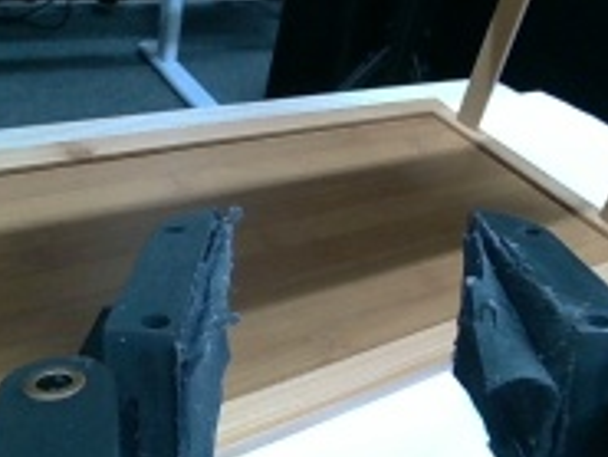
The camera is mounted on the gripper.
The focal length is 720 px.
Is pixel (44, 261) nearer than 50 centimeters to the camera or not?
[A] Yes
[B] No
A
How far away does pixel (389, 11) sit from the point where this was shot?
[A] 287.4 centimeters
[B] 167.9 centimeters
B
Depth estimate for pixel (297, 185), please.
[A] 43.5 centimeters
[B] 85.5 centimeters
A
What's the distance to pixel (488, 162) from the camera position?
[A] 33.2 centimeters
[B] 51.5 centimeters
B
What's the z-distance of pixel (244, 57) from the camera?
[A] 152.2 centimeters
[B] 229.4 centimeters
B
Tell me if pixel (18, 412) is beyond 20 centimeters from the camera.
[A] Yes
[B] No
B
